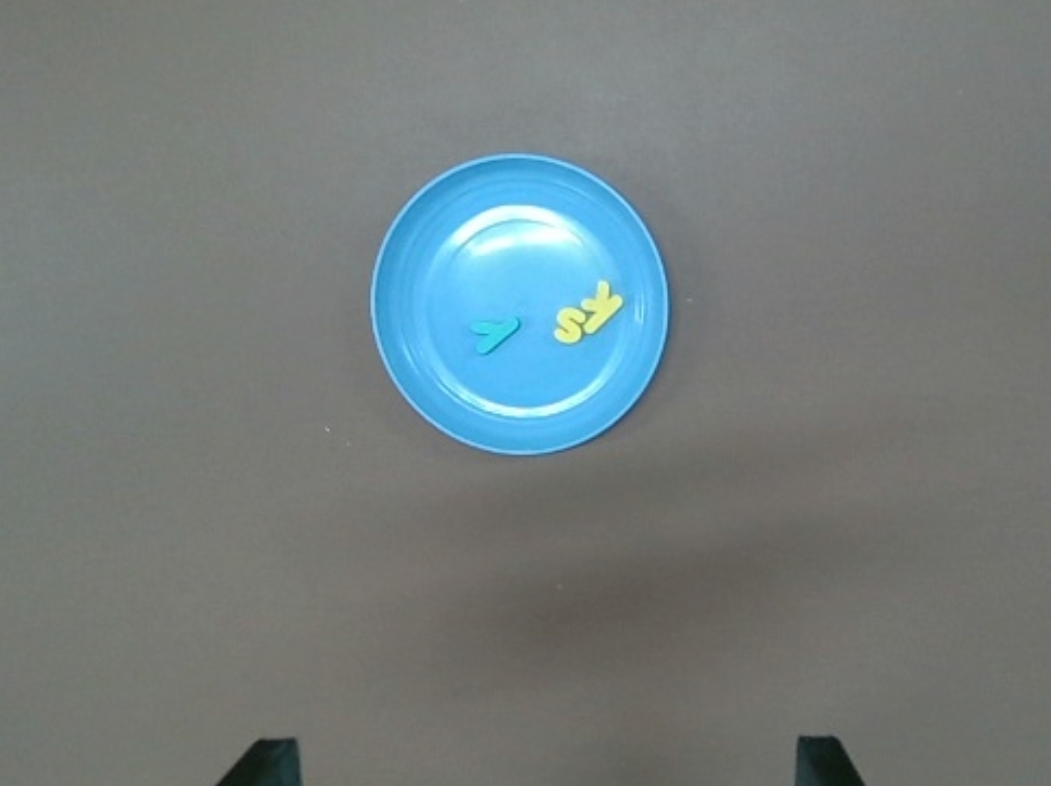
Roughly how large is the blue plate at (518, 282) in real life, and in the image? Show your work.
Actual span ≈ 19.7 cm
Edge pixels: (518, 154), (518, 453)
Span in pixels = 453 - 154 = 299 px
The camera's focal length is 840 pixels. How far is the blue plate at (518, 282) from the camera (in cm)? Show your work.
Depth = focal length × actual span / span in pixels = 840 × 19.7 / 299 = 55.3 cm
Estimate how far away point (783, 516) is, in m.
0.60
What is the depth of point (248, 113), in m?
0.55
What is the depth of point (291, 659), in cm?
63.0
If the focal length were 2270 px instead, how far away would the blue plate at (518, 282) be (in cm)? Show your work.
Depth = focal length × actual span / span in pixels = 2270 × 19.7 / 299 = 149.6 cm
